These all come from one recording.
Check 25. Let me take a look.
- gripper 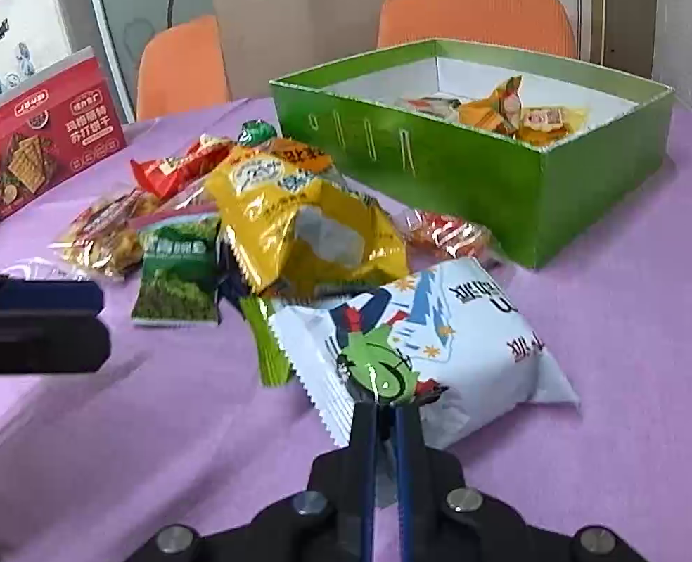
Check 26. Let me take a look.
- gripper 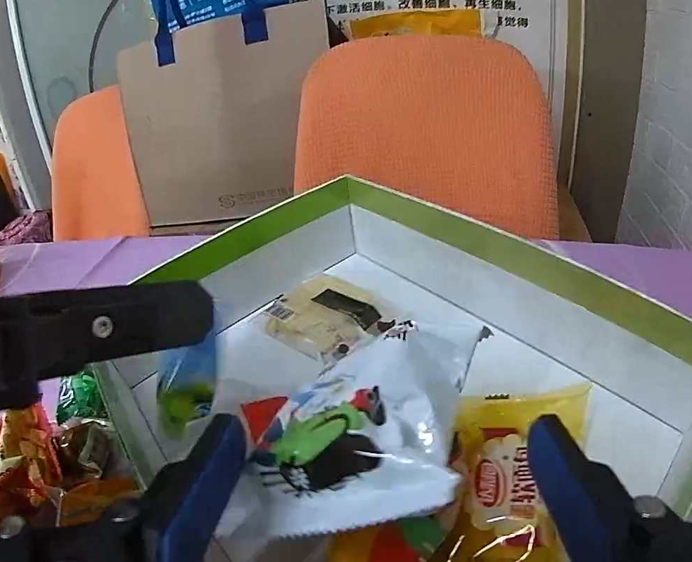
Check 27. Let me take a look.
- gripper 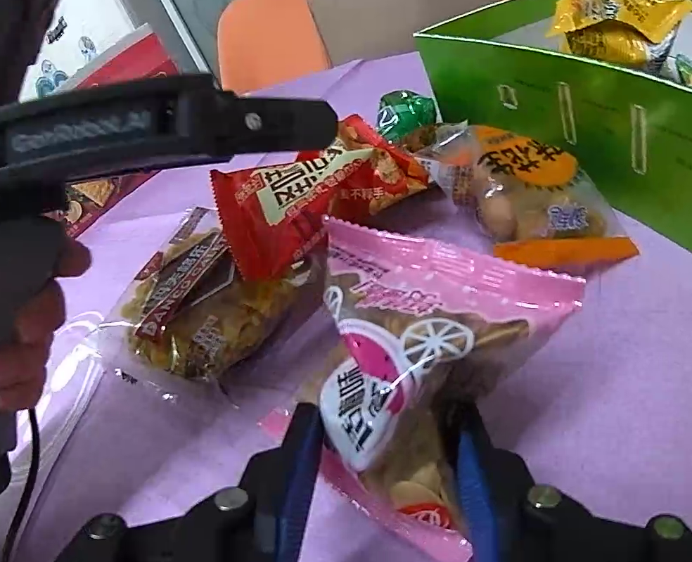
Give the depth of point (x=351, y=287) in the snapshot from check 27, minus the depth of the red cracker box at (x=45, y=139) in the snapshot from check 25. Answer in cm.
-34.3 cm
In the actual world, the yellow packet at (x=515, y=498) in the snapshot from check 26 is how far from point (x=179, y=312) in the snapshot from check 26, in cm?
12.4 cm
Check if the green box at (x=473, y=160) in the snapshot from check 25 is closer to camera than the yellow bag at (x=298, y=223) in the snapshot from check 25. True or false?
false
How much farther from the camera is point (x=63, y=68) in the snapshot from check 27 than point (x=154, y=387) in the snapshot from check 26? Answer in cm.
141.6 cm
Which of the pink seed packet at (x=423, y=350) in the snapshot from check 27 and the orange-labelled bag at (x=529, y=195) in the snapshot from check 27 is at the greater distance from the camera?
the orange-labelled bag
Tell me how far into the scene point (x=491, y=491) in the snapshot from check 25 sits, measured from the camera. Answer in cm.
12.9 cm
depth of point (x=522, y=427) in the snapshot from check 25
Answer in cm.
14.6 cm
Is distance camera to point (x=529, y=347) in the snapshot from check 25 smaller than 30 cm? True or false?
true
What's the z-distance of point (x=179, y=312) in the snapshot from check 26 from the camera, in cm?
12.0 cm
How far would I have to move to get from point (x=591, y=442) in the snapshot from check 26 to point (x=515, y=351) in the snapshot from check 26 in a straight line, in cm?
7.4 cm
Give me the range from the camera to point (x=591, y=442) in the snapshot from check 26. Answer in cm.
18.0 cm
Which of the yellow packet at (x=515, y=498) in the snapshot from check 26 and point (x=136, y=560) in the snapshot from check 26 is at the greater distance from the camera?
the yellow packet at (x=515, y=498) in the snapshot from check 26
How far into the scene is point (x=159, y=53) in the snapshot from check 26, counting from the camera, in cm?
65.0 cm
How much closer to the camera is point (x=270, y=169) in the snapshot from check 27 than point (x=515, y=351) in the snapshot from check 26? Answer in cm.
3.7 cm
